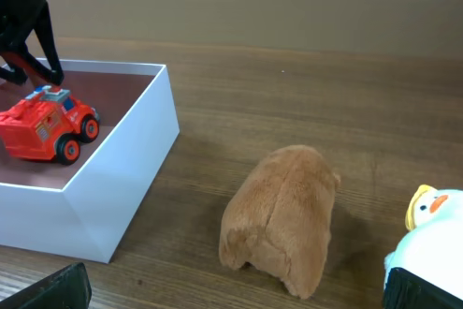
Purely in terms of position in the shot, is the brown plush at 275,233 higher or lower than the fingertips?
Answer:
Higher
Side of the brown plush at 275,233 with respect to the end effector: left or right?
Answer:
Right
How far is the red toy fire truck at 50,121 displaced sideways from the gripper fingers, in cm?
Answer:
Left by 20.4 centimetres
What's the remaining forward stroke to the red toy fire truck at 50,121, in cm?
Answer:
23.7 centimetres
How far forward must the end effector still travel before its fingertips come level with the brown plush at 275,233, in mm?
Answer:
89 millimetres
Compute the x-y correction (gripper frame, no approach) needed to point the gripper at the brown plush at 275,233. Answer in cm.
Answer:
Right by 2.1 centimetres; down by 4.9 centimetres
